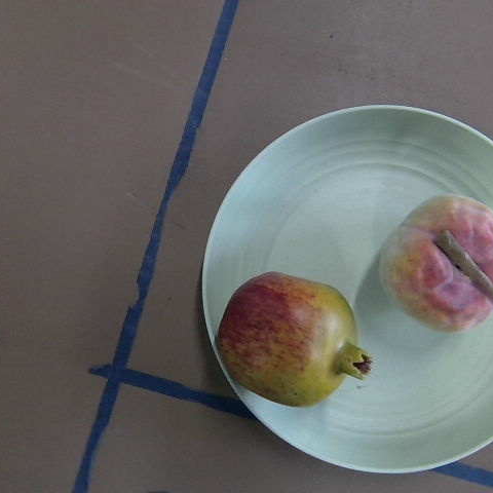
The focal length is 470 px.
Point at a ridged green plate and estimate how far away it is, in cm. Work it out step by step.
Position in the image: (311, 210)
Opposite edges: (385, 106), (385, 471)
Size in pixels = 471 − 106 = 365 px
Physical size ≈ 22.6 cm
Depth = focal length × physical size ÷ size in pixels = 470 × 22.6 ÷ 365 = 29.1 cm
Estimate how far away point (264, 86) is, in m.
0.34
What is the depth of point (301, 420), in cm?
29.7
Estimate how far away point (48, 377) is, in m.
0.32
